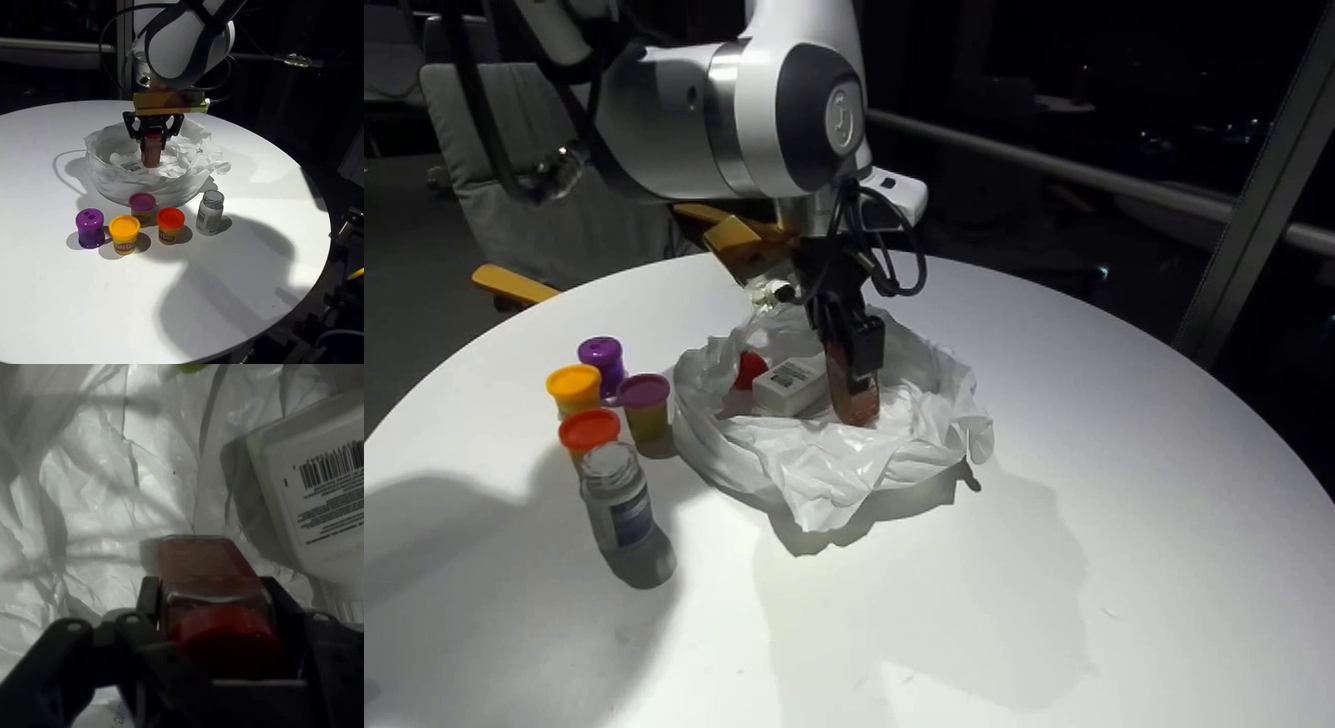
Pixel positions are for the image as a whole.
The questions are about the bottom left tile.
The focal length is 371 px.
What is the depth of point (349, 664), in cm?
9.4
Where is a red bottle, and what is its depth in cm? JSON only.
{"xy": [202, 558], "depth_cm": 17.5}
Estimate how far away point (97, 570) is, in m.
0.225
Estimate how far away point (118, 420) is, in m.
0.188
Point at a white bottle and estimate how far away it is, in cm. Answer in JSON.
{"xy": [336, 480], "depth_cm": 16.3}
